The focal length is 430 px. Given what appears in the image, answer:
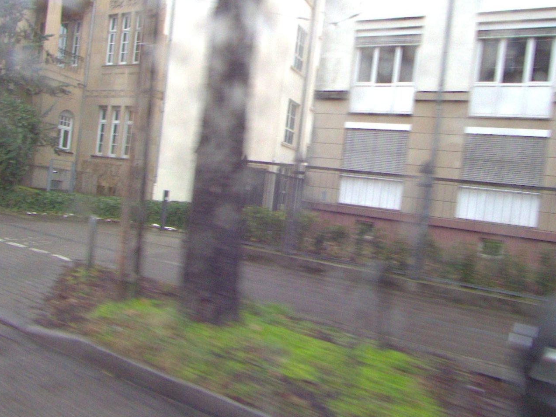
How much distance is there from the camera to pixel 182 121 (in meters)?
19.9

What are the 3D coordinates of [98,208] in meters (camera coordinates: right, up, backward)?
(-5.97, 0.01, -14.62)

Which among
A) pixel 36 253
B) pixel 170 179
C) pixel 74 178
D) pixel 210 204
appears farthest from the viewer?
pixel 170 179

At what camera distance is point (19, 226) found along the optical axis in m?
10.3

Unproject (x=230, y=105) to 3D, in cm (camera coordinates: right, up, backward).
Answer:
(-47, 99, -431)

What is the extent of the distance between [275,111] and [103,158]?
8589 millimetres

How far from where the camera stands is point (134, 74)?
4669mm

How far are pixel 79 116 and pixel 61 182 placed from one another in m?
3.05

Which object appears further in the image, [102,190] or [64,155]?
[64,155]

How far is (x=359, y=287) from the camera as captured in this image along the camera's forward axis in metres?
7.52

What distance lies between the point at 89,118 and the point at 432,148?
15.5 m

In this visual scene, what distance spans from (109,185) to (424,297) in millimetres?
15868

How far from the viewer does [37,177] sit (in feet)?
61.9

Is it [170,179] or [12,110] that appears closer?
[12,110]

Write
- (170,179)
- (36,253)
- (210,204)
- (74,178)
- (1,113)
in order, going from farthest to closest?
(170,179), (74,178), (1,113), (36,253), (210,204)

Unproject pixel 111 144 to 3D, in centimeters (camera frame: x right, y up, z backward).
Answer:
(-751, 279, -1975)

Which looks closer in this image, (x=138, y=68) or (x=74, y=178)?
(x=138, y=68)

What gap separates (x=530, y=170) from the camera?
463 inches

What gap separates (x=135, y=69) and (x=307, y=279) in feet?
15.0

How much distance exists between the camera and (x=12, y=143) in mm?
12765

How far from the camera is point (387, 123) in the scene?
44.7ft

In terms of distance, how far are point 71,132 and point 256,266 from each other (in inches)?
613

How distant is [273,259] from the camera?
341 inches
